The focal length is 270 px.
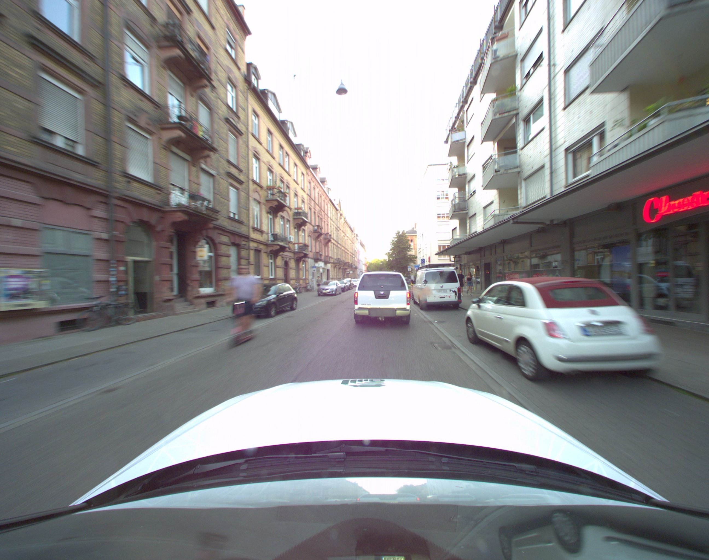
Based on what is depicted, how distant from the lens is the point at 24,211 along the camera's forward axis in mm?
6951

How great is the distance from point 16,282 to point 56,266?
4.05 ft

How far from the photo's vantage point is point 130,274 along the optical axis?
1001 centimetres

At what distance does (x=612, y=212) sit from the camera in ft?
26.4

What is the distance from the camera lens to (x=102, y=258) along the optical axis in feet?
28.9

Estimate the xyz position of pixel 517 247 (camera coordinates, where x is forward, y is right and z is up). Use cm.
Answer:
(1398, 835, 159)

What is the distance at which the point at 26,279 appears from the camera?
6716mm

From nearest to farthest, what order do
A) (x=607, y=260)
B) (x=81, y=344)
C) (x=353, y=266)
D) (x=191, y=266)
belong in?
(x=81, y=344), (x=607, y=260), (x=191, y=266), (x=353, y=266)

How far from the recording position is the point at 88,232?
846cm

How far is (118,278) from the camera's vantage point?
30.3 ft

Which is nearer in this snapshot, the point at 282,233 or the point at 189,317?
the point at 189,317

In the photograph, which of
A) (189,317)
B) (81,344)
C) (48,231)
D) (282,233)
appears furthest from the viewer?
(282,233)

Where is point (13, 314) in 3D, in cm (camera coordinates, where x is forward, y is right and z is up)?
(661, -862, -89)

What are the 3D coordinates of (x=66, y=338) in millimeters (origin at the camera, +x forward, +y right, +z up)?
(7150, -7908, -1605)

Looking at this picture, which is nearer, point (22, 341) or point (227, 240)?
point (22, 341)

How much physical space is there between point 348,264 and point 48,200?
55.7 m

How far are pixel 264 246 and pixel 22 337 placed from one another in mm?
14809

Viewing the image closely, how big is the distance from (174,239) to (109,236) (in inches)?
149

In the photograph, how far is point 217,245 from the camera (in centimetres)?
1492

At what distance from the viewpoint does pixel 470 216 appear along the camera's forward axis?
66.4ft

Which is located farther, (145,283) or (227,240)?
(227,240)

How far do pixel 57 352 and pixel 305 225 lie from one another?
25080 mm

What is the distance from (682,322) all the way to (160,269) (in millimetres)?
16747
